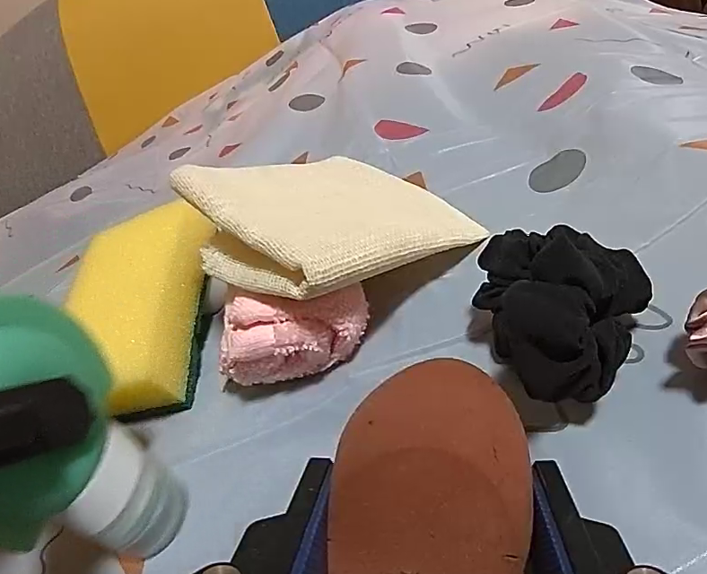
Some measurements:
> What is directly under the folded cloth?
It is a rolled pink towel.
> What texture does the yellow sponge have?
Porous
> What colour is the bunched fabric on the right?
Black
> Depth of the black scrunchie at pixel (560, 315) from the viewer? Report lengths in mm. Just the number.
121
> What depth would a depth sensor at the camera report for the folded cream cloth at pixel (327, 224)? Report lengths in mm. Just the number.
186
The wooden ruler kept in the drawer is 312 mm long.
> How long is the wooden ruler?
The wooden ruler is 312 mm long.
> Which object lies further away from the lens, the rolled pink towel at pixel (291, 336) or the point at pixel (429, 511)?
rolled pink towel
> Report the depth value at the yellow sponge at pixel (137, 288). Report lengths in mm. Just the number.
221
